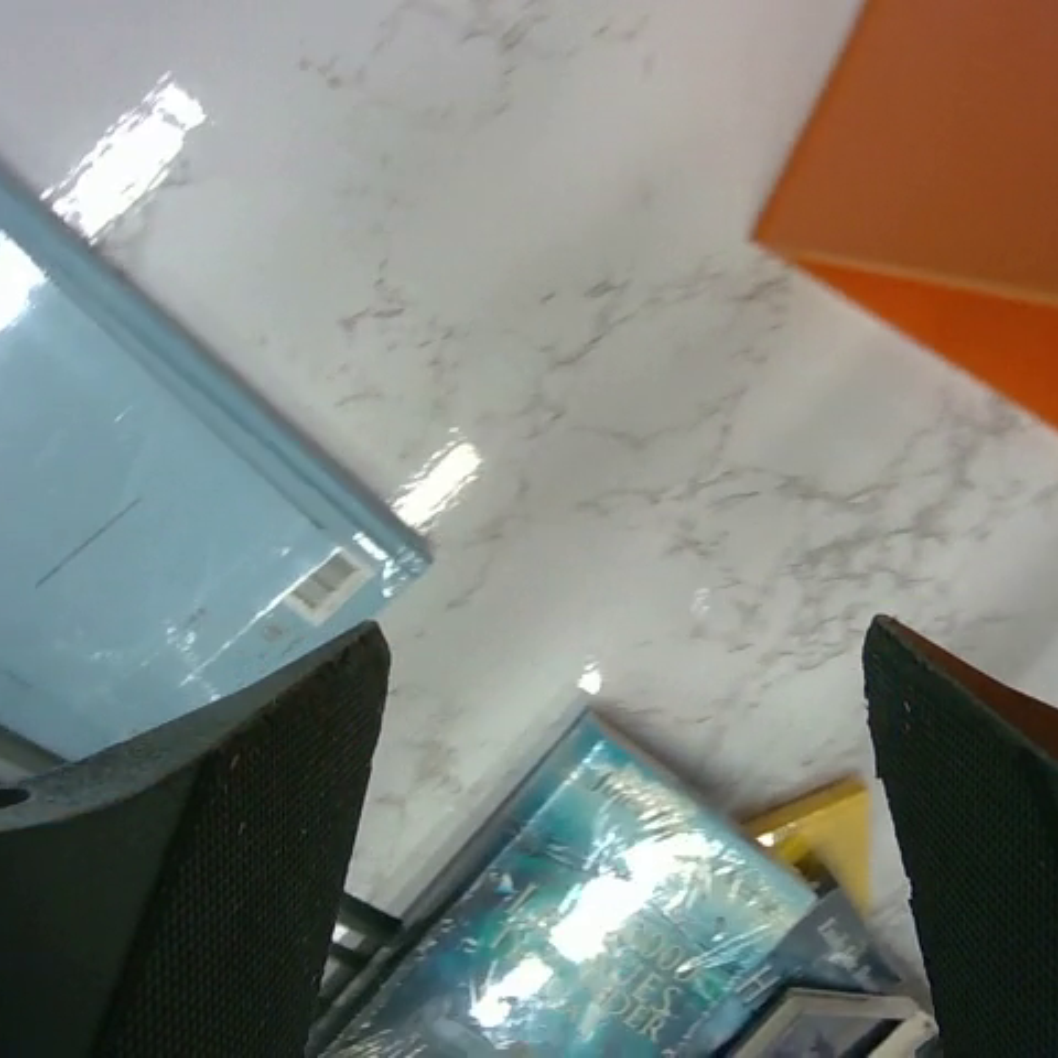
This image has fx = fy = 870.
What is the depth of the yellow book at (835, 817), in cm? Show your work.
Real size ≈ 5.1 cm
Endpoints: (812, 856), (858, 781)
Size in pixels = sqrt((858 - 812)^2 + (856 - 781)^2) = 88 px
Distance = focal length * real size / size in pixels = 870 * 5.1 / 88 = 50.4 cm
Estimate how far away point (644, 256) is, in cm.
35.0
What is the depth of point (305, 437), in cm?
32.6
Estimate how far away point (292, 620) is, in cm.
33.9
